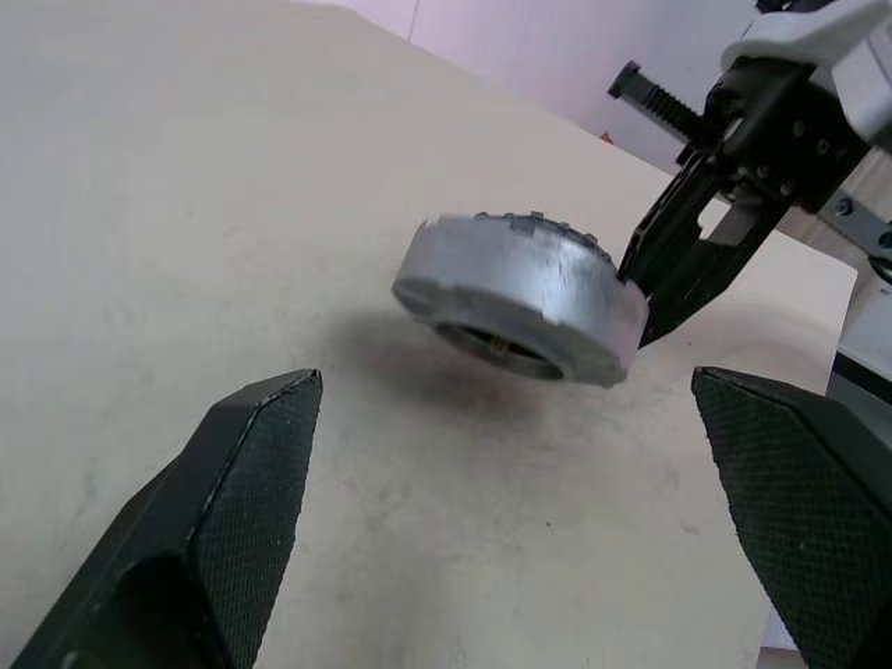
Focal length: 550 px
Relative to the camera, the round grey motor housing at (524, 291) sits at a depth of 17 cm.
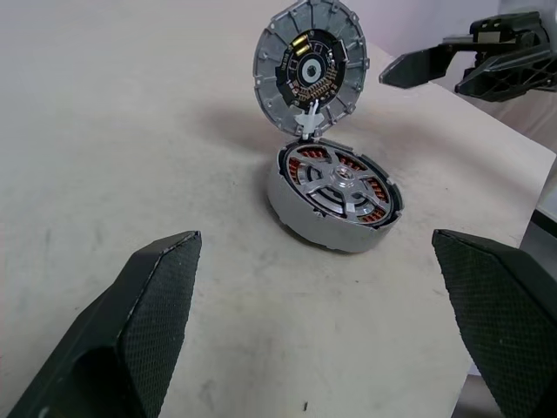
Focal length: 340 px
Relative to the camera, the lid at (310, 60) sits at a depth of 23 cm.
